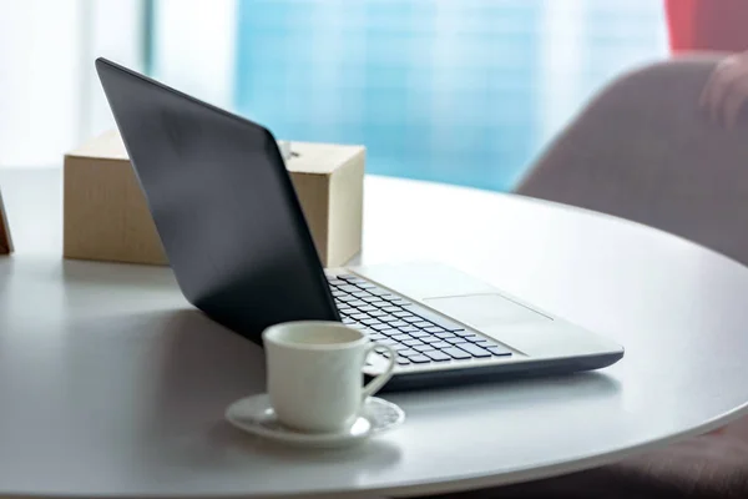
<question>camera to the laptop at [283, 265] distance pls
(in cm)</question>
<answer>165.5</answer>
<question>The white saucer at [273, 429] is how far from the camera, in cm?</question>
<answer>153.6</answer>
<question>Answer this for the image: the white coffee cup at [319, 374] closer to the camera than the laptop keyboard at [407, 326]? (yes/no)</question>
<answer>Yes.</answer>
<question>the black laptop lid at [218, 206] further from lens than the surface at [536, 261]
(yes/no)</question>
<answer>No.</answer>
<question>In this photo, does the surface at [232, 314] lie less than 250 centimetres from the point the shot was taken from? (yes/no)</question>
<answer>Yes.</answer>
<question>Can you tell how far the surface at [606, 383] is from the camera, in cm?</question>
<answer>171.2</answer>
